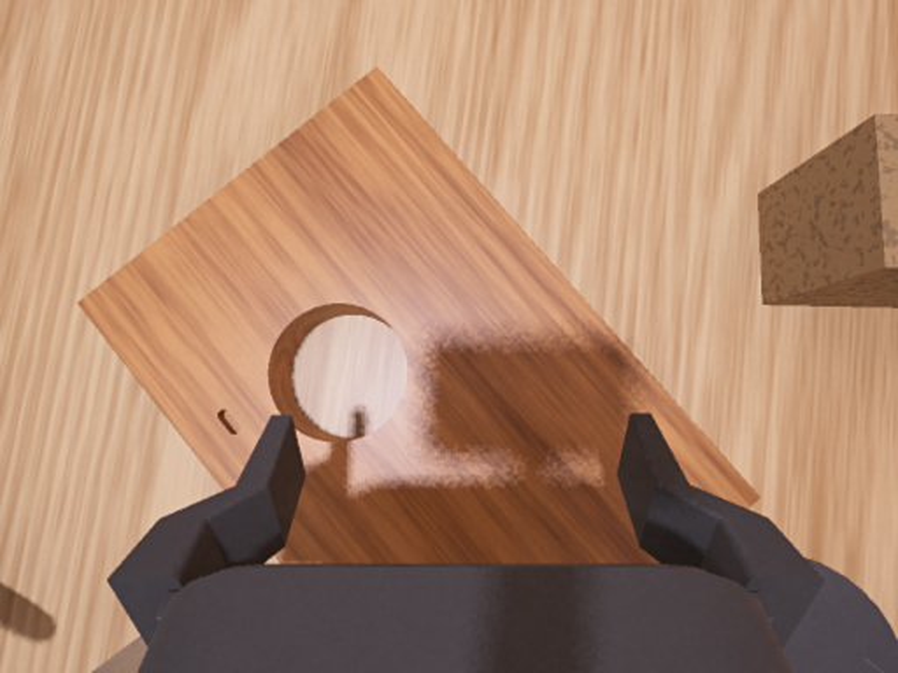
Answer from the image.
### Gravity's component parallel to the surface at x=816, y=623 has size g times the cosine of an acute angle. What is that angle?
90 degrees

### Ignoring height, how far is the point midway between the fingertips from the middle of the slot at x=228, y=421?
8.4 cm

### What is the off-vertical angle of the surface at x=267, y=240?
90 degrees

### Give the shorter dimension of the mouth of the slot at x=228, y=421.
0.4 cm

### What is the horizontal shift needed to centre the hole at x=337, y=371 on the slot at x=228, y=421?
4.3 cm

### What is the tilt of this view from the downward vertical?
7 degrees

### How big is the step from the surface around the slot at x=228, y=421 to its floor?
0.6 cm

